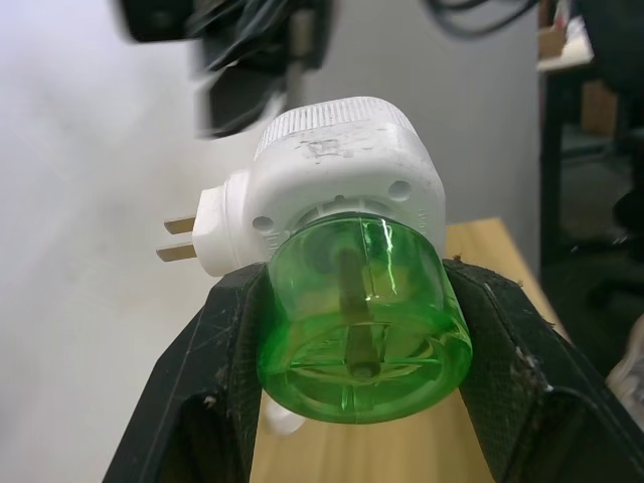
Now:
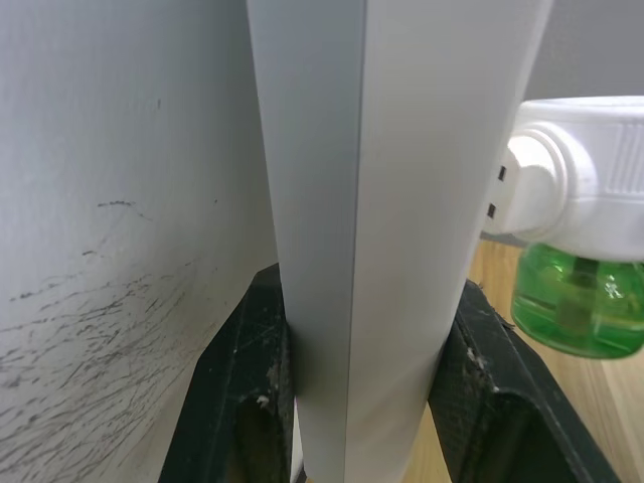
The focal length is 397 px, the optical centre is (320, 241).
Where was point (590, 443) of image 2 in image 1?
on the gripper
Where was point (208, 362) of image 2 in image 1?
on the gripper
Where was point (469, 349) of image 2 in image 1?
on the gripper
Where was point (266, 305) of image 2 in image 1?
on the gripper
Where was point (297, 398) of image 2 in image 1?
on the gripper
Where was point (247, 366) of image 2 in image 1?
on the gripper
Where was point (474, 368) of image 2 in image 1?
on the gripper
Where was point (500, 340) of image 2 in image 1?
on the gripper
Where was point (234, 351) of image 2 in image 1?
on the gripper
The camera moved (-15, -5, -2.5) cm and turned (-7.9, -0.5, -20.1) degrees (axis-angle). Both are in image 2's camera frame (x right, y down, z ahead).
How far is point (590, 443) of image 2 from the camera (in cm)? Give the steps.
Match in image 1: it moves with the camera, so can't triangulate
Depth by eye ~ 5.5 cm
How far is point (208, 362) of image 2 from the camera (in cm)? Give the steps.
Match in image 1: it moves with the camera, so can't triangulate
Depth by eye ~ 6.2 cm
